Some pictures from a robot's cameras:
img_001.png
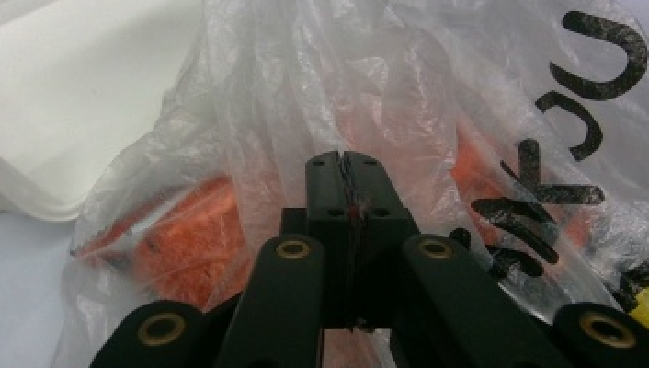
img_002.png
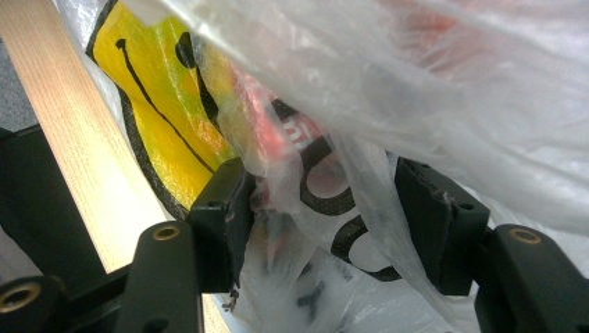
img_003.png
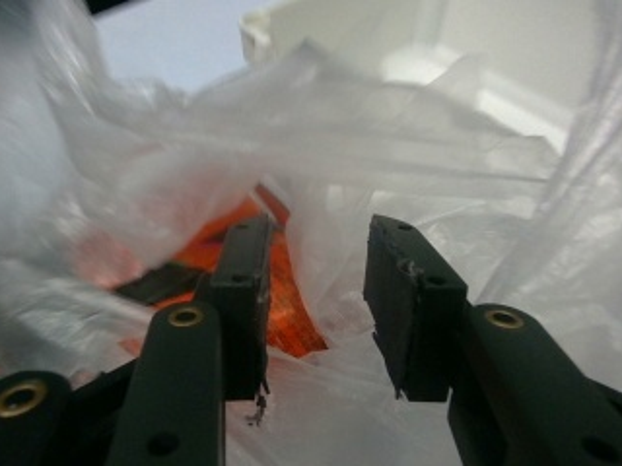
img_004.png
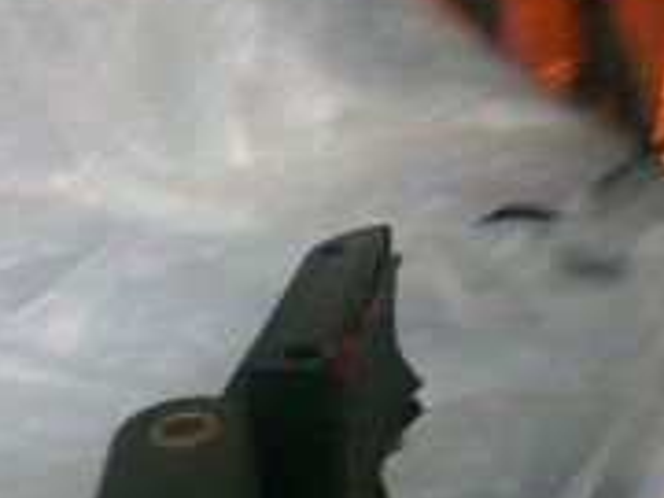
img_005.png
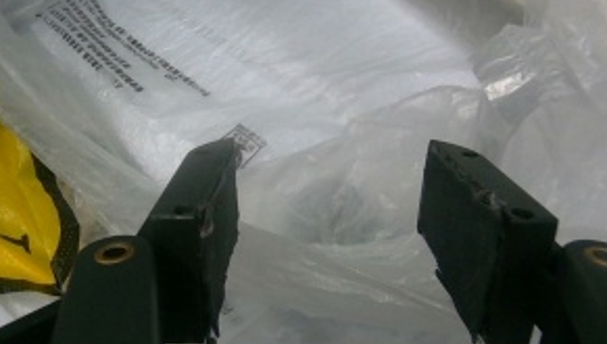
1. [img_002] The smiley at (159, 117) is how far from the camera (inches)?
3.8
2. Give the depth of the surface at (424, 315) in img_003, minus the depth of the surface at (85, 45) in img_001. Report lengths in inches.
-6.8
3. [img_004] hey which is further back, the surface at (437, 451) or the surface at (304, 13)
surface at (304, 13)
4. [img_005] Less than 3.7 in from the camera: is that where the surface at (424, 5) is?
nope
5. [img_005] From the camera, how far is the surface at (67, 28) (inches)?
8.7
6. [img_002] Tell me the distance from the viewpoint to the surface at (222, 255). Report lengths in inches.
2.8
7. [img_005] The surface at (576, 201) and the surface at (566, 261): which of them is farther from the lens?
surface at (576, 201)
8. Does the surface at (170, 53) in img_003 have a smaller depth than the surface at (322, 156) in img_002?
nope
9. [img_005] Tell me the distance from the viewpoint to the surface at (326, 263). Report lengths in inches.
5.1
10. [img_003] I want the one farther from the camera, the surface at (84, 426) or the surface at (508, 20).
surface at (508, 20)
